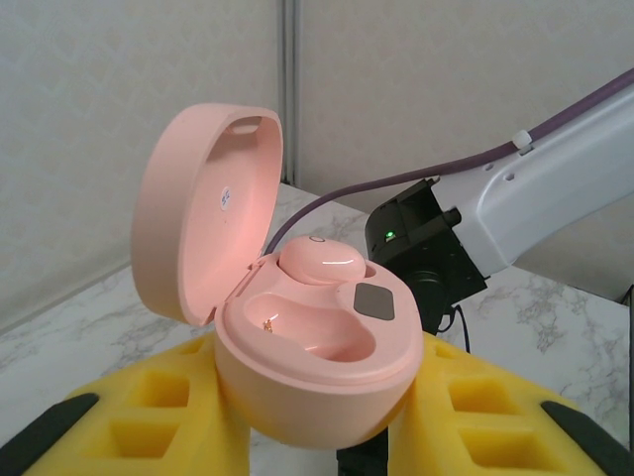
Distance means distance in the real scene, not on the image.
**Question:** Kindly provide the distance between the point at (52, 193) and the point at (430, 71).
**Answer:** 0.636m

**Question:** Tell me: the point at (315, 444) or the point at (52, 193), which is nearer the camera?
**Answer:** The point at (315, 444)

**Question:** Which of these is closer to the viewer: the peach-pink charging case at (317, 370) or the point at (430, 71)?
**Answer:** The peach-pink charging case at (317, 370)

**Question:** What distance separates the point at (99, 307) from the camera?
**Answer:** 0.560m

**Question:** Determine the distance from the point at (99, 307) to the peach-pink charging case at (317, 370).
**Answer:** 0.596m

**Question:** The point at (425, 323) vs the point at (390, 308): how much deeper into the scene is the first?
**Answer:** 0.168m

**Question:** Range to the point at (95, 234)?
**Answer:** 0.609m

